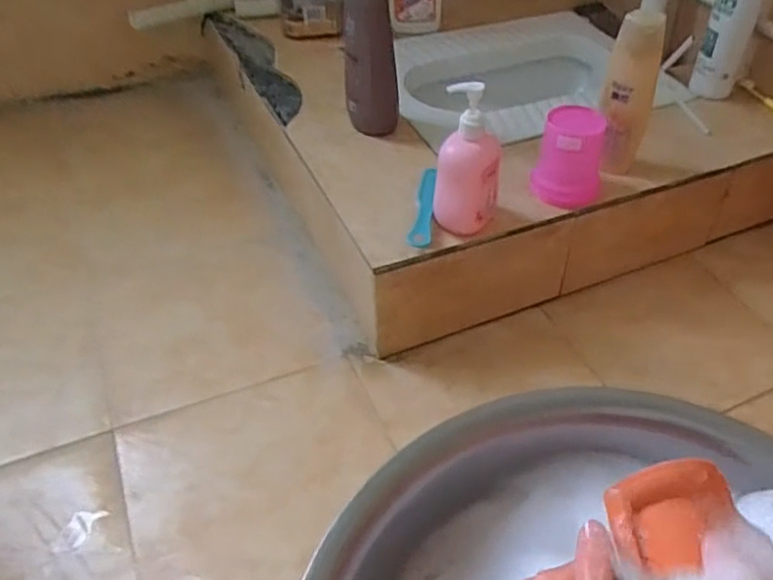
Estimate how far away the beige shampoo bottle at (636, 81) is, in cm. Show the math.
Opposite edges: (646, 10), (611, 173)
True size ≈ 22.5 cm
Apparent size = √((646 − 611)² + (173 − 10)²) = 167 px
Focal length ≈ 640 px
Depth = focal length × true size ÷ apparent size = 640 × 22.5 ÷ 167 = 86.2 cm
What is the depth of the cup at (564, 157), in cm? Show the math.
Opposite edges: (568, 104), (568, 209)
True size ≈ 14.1 cm
Apparent size = 209 − 104 = 105 px
Depth = focal length × true size ÷ apparent size = 640 × 14.1 ÷ 105 = 85.9 cm
